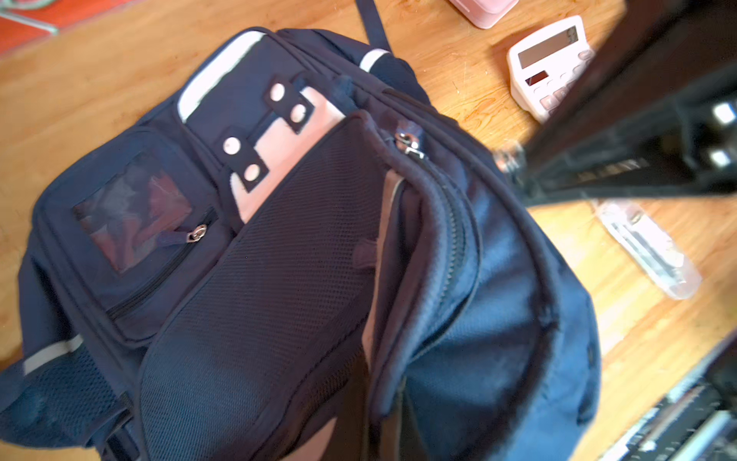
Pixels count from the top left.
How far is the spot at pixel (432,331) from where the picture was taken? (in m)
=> Approx. 0.086 metres
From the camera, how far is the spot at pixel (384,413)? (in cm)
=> Approx. 6.7 centimetres
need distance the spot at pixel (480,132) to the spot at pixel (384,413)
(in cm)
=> Approx. 33.3 centimetres
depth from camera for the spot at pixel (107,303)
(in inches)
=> Approx. 8.8 inches
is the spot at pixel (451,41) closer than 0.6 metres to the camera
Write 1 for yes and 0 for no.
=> 1
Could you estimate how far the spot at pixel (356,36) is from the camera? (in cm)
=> Approx. 34.3 centimetres
